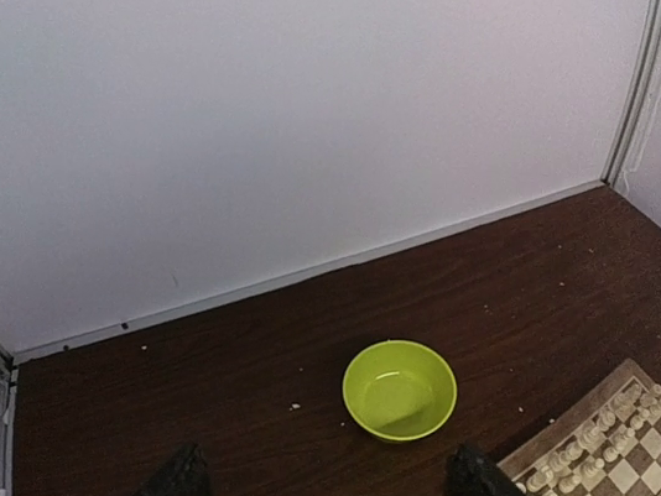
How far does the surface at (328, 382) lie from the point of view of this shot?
It's 45.6 cm away.
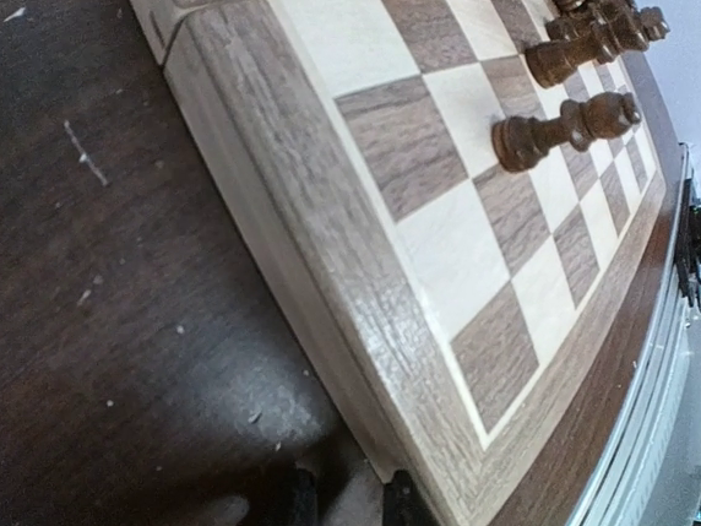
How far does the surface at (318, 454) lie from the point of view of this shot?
It's 9.8 cm away.
